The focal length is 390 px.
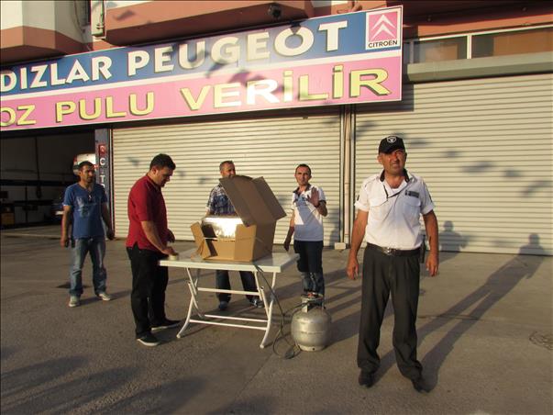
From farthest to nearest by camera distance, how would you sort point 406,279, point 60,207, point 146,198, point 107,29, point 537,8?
1. point 60,207
2. point 107,29
3. point 537,8
4. point 146,198
5. point 406,279

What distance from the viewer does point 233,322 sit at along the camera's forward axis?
439 centimetres

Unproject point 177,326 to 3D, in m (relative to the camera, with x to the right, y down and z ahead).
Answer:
(-1.11, 1.33, 4.31)

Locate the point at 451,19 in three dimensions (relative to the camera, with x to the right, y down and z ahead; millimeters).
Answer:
(3768, -4035, 8289)

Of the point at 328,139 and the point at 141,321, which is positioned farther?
the point at 328,139

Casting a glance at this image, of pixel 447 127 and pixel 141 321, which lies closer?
pixel 141 321

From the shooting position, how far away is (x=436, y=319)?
173 inches

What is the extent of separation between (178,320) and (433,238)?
2.96 meters

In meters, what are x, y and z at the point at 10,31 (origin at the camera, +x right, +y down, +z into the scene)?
(-7.08, -4.68, 10.26)

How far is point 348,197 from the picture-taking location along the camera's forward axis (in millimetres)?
8953

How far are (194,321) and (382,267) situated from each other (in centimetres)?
211

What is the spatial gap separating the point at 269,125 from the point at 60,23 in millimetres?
6515

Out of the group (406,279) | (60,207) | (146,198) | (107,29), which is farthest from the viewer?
(60,207)

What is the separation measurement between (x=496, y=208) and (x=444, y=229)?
1115mm

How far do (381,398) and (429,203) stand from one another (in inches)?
58.8

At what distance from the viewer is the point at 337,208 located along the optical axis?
9.13 metres

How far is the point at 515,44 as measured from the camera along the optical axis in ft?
26.5

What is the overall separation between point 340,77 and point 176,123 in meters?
4.61

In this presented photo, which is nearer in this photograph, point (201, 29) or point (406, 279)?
point (406, 279)

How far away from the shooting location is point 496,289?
5.56 meters

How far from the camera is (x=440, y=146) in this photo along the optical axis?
8414 mm

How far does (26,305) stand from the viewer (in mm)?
5199

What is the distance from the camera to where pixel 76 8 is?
10914 mm
